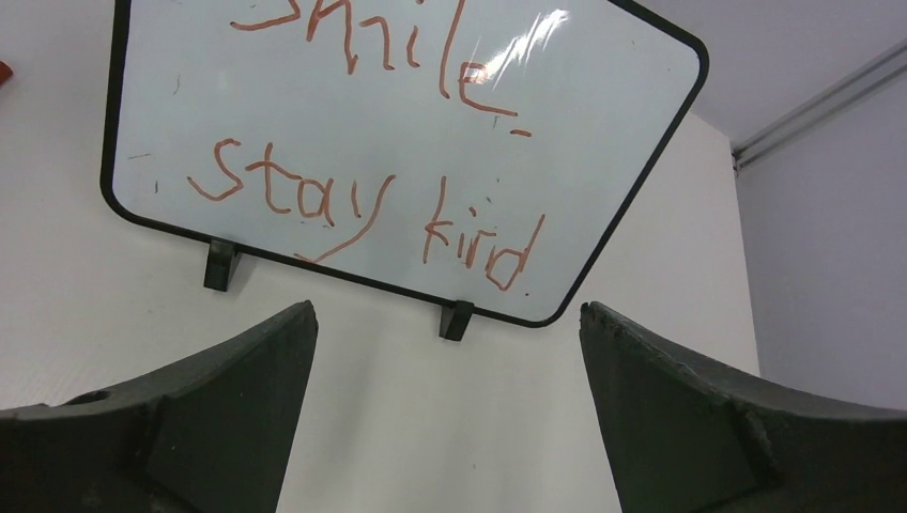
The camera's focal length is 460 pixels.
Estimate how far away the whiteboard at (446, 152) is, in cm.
25.8
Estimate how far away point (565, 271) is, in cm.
32.0
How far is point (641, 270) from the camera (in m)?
0.47
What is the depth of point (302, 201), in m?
0.27
